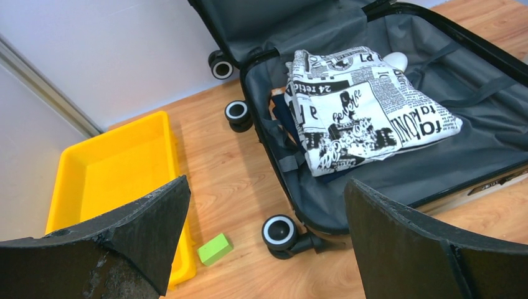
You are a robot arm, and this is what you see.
**Question:** After mirroring the image left-to-right, which would appear higher, the small green block @ (216, 247) or the black wheel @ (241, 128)?
**Answer:** the black wheel

**Question:** If the image gets a direction arrow showing which way the gripper must move to reach the black wheel, does it point left or right?
**Answer:** left

